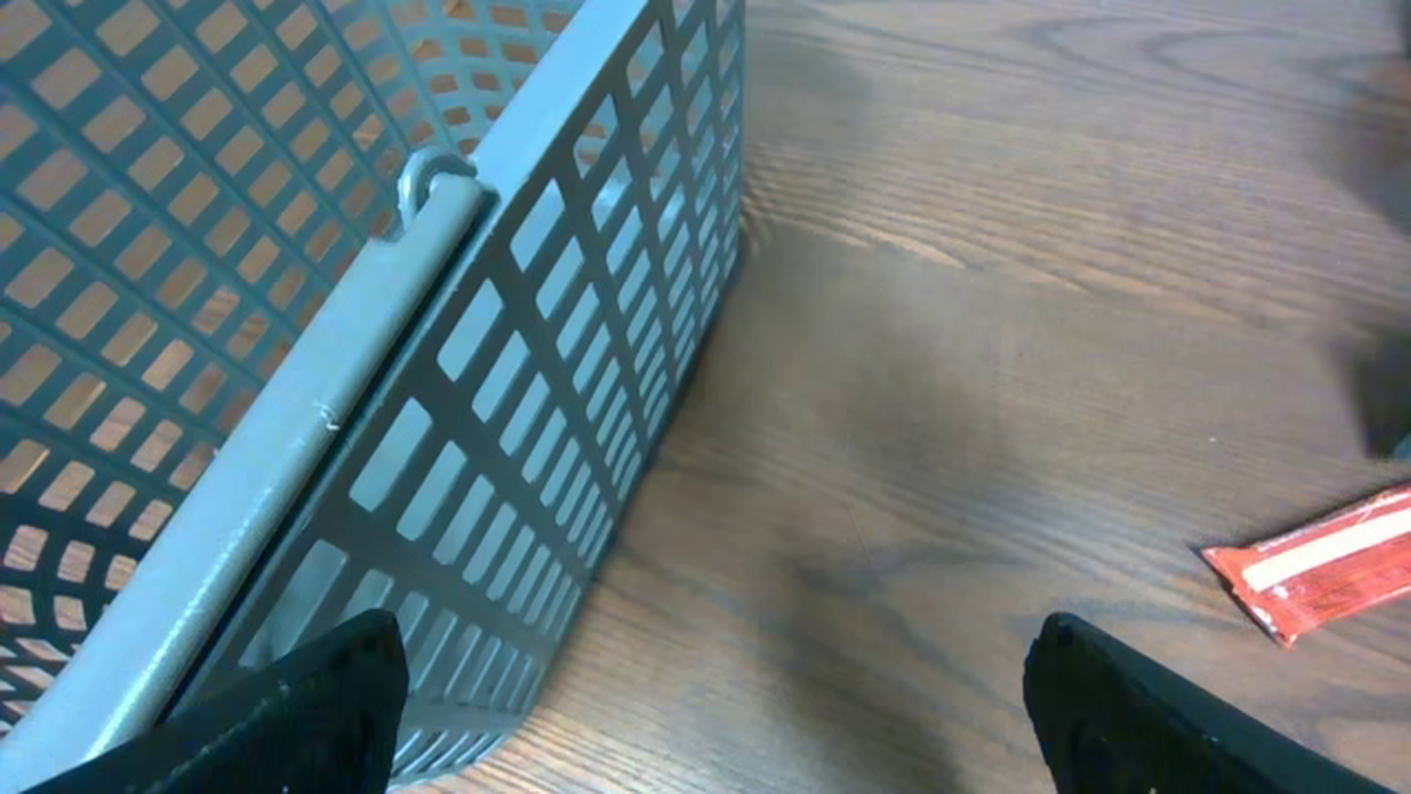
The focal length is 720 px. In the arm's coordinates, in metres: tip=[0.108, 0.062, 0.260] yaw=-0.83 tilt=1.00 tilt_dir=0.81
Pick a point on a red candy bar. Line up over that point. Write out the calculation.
Red candy bar: pixel (1330, 570)
Going straight down, the gripper lands at: (768, 773)
Gap right in the image ≈ 0.274 m
Gap up in the image ≈ 0.087 m
Image right, in the arm's axes = (cos(yaw), sin(yaw)) = (cos(-0.83), sin(-0.83)) = (0.675, -0.738)
Image up, in the arm's axes = (-sin(yaw), cos(yaw)) = (0.738, 0.675)
Move = gap right × image right + gap up × image up = 0.274 × (0.675, -0.738) + 0.087 × (0.738, 0.675) = (0.249, -0.143) m
Goal = tip + move = (0.108, 0.062) + (0.249, -0.143) = (0.357, -0.081) m
Length of the move = √(0.249² + (-0.143)²) = 0.287 m
Lined up to begin with (within 0.02 m)? 0.287 ≥ 0.02, so no
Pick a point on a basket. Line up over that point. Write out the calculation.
Basket: pixel (424, 376)
Going straight down, the gripper lands at: (768, 773)
Gap right in the image ≈ -0.058 m
Gap up in the image ≈ 0.055 m
Image right, in the arm's axes = (cos(yaw), sin(yaw)) = (cos(-0.83), sin(-0.83)) = (0.675, -0.738)
Image up, in the arm's axes = (-sin(yaw), cos(yaw)) = (0.738, 0.675)
Move = gap right × image right + gap up × image up = -0.058 × (0.675, -0.738) + 0.055 × (0.738, 0.675) = (0.001, 0.080) m
Goal = tip + move = (0.108, 0.062) + (0.001, 0.080) = (0.109, 0.142) m
Length of the move = √(0.001² + 0.080²) = 0.080 m
Lined up to begin with (within 0.02 m)? 0.080 ≥ 0.02, so no
